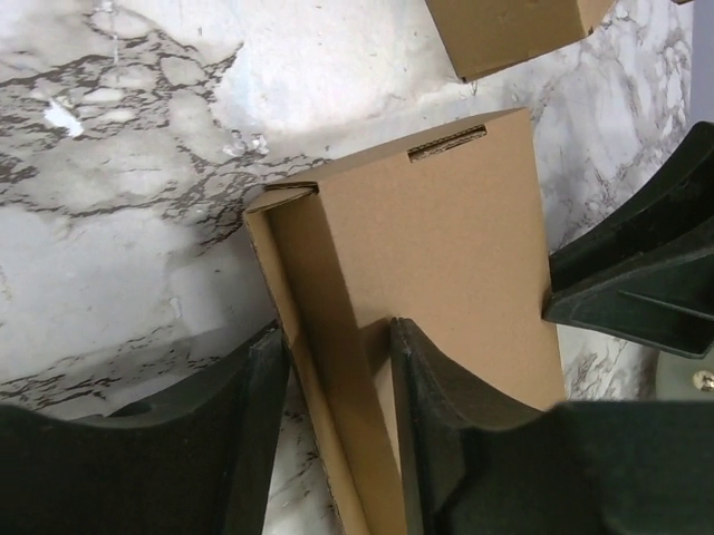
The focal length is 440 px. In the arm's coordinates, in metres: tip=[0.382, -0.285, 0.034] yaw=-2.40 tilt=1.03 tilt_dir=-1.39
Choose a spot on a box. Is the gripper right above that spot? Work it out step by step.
Box: pixel (420, 227)
Spot straight below the gripper: (339, 327)
Offset right in the picture ≈ 0.025 m
Offset up in the picture ≈ 0.034 m
Picture right, in the arm's axes = (cos(yaw), sin(yaw)) = (cos(-2.40), sin(-2.40)) = (-0.737, -0.675)
Picture up, in the arm's axes = (-sin(yaw), cos(yaw)) = (0.675, -0.737)
Move = offset right × picture right + offset up × picture up = 0.025 × (-0.737, -0.675) + 0.034 × (0.675, -0.737) = (0.005, -0.042) m
New position = tip + move = (0.382, -0.285) + (0.005, -0.042) = (0.387, -0.327) m
Length of the move = √(0.005² + (-0.042)²) = 0.042 m
Lined up (within 0.02 m)? 0.042 ≥ 0.02, so no
